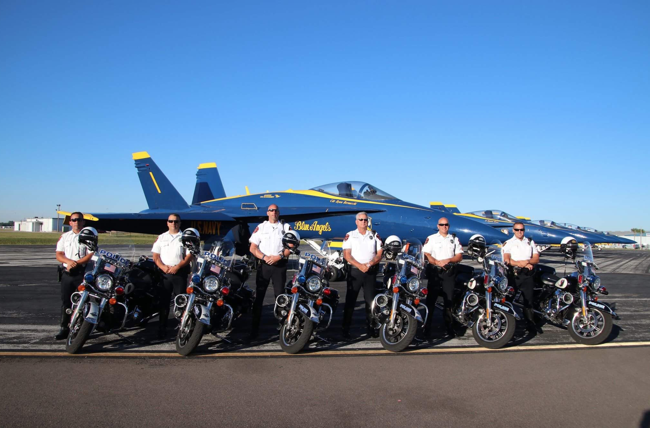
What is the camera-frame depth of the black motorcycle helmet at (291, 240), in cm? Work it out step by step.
Opposite edges: (293, 230), (293, 251)
Real size across the view ≈ 28.7 cm
Apparent size = 251 − 230 = 21 px
Focal length ≈ 430 px
Depth = focal length × real size ÷ apparent size = 430 × 28.7 ÷ 21 = 587.7 cm
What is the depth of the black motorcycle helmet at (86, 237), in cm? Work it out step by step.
Opposite edges: (90, 226), (90, 251)
Real size across the view ≈ 31.5 cm
Apparent size = 251 − 226 = 25 px
Depth = focal length × real size ÷ apparent size = 430 × 31.5 ÷ 25 = 541.8 cm
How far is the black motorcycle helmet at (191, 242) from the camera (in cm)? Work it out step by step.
Opposite edges: (192, 227), (192, 254)
Real size across the view ≈ 34.1 cm
Apparent size = 254 − 227 = 27 px
Depth = focal length × real size ÷ apparent size = 430 × 34.1 ÷ 27 = 543.1 cm
